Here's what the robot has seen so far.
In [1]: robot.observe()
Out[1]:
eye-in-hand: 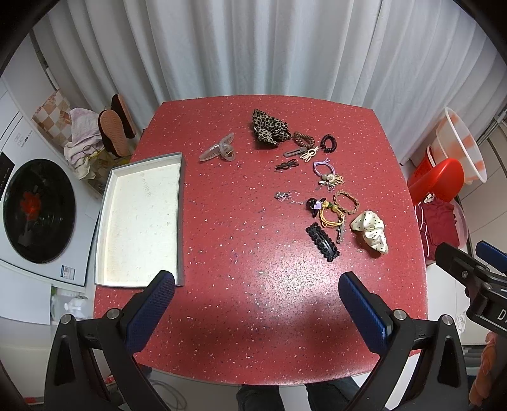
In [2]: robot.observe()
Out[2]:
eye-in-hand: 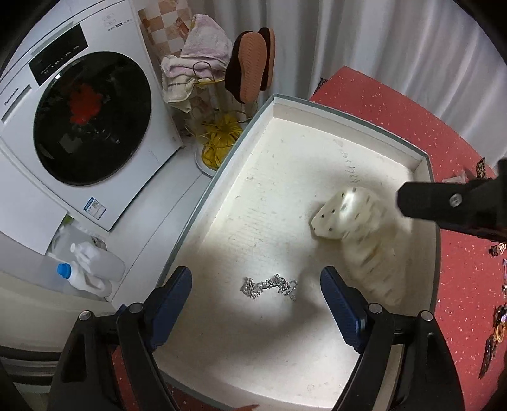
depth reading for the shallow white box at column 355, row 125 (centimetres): 18.8
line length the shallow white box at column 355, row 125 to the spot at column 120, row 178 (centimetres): 84.2
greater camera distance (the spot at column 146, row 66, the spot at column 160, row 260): spot at column 160, row 260
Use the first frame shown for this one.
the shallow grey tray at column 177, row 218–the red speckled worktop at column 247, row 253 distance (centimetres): 14.4
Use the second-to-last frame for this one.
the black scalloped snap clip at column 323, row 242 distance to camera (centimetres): 34.8
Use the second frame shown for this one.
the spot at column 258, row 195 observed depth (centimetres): 17.7
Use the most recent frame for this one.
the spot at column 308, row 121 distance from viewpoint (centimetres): 21.1
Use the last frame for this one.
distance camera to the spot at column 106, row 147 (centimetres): 53.7
